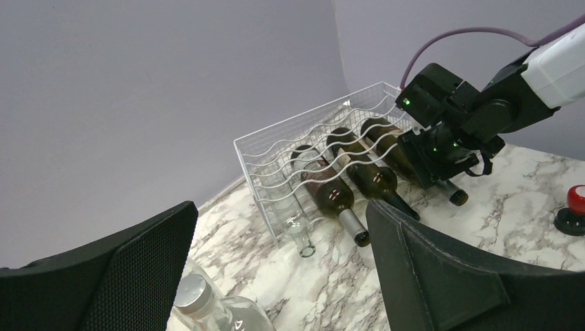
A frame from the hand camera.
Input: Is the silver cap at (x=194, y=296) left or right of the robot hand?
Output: left
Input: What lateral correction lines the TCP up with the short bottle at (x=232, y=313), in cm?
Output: left: 5.9 cm
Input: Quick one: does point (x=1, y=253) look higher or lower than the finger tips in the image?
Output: lower
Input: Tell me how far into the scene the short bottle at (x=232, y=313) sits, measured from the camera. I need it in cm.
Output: ~31.6 cm
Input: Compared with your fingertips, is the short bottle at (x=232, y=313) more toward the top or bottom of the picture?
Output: bottom
